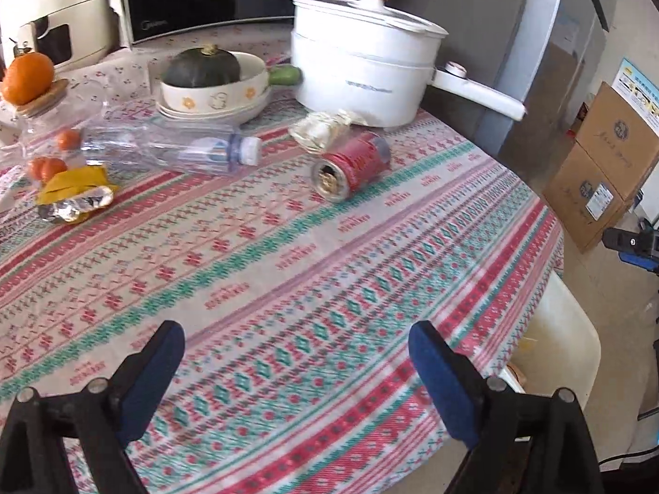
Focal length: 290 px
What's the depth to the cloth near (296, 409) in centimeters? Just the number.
18.1
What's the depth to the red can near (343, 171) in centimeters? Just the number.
26.5
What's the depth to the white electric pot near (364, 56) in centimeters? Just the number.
29.9
